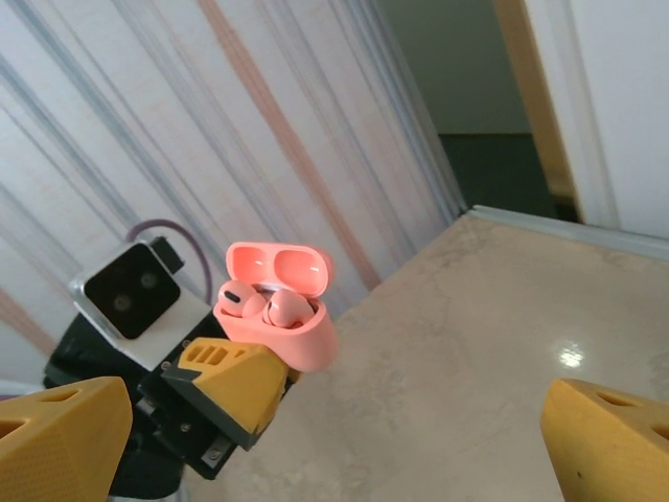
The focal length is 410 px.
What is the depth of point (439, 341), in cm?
61.9
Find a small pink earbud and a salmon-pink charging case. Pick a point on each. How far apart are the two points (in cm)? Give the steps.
Small pink earbud: at (240, 300), depth ~ 17.9 cm
Salmon-pink charging case: at (268, 266), depth ~ 17.9 cm
Offset in the image plane ~ 1.9 cm
Depth offset = 17.9 - 17.9 = 0.0 cm
Distance = sqrt(offset in the image plane**2 + depth offset**2) = sqrt(1.9**2 + 0.0**2) = 1.9 cm
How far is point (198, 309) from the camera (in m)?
0.250
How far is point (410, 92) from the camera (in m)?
0.799
